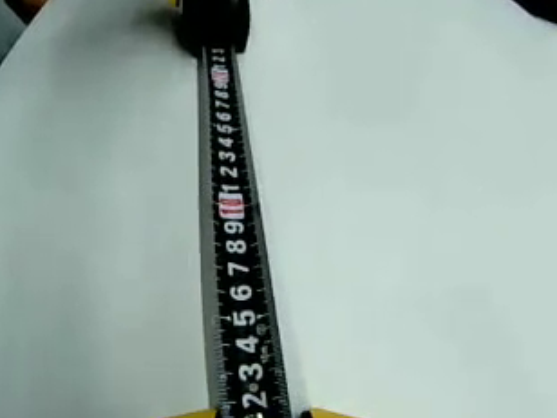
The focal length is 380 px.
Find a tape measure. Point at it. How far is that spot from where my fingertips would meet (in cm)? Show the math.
Where the fingertips would meet: at (273, 396), depth: about 12.5 cm
Tape measure: at (248, 377), depth: about 12.3 cm
Ahead = object depth - fingertip depth = 12.3 - 12.5 = -0.2 cm
Right of the fingertips: about -0.9 cm
Down from the fingertips: about -0.9 cm
Distance = sqrt(ahead^2 + right^2 + down^2) = sqrt((-0.2)^2 + (-0.9)^2 + (-0.9)^2) = 1.3 cm
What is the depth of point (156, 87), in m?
0.226
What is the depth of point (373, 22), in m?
0.270
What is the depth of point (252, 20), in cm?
27.3
